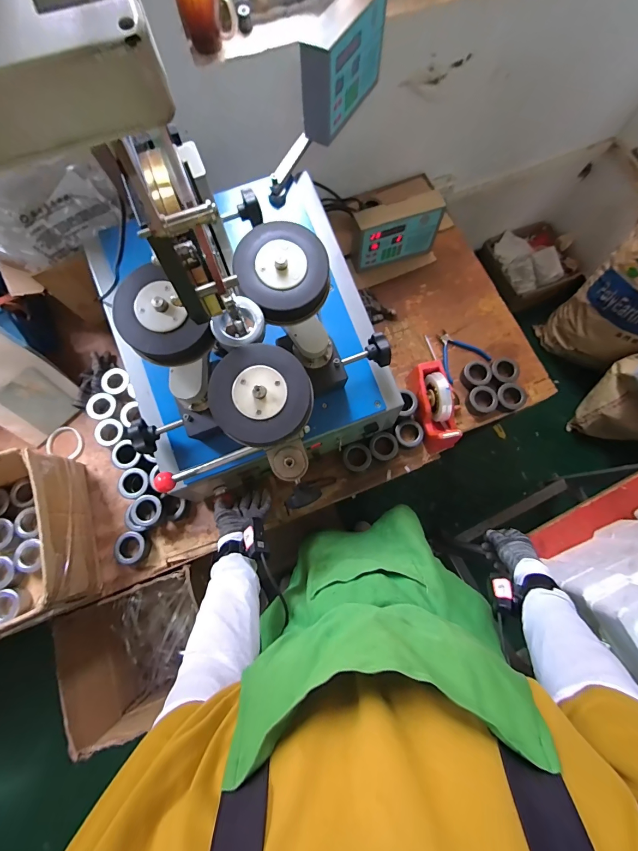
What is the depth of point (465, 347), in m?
0.897
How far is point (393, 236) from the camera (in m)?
0.891
